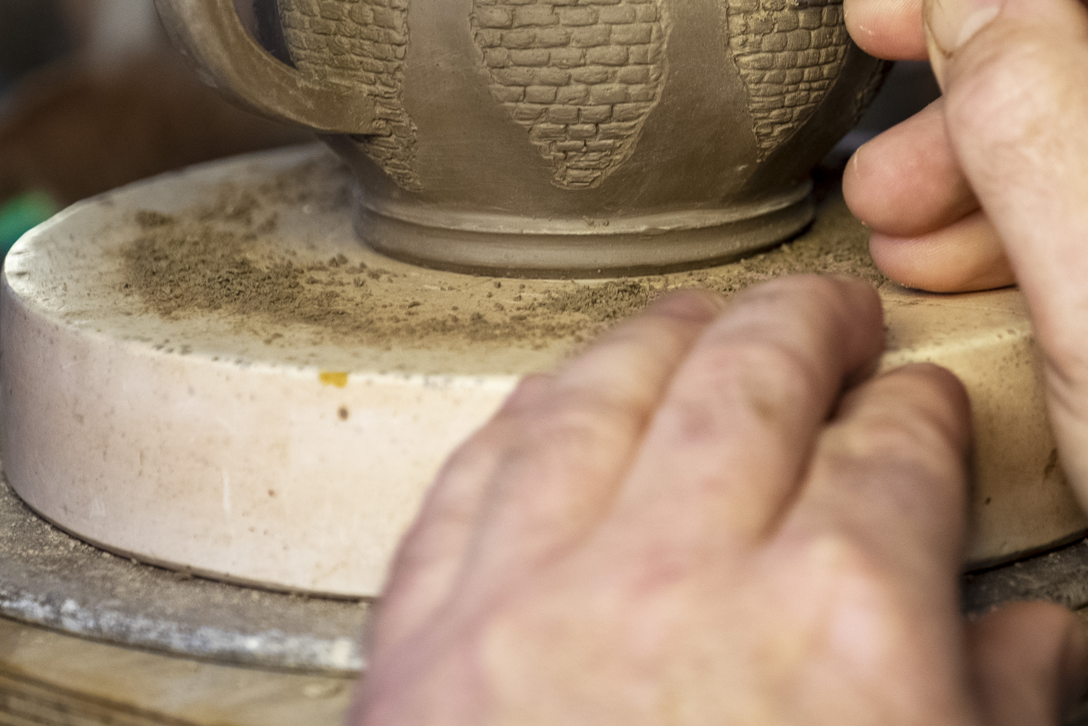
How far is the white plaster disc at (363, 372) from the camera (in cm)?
78.1
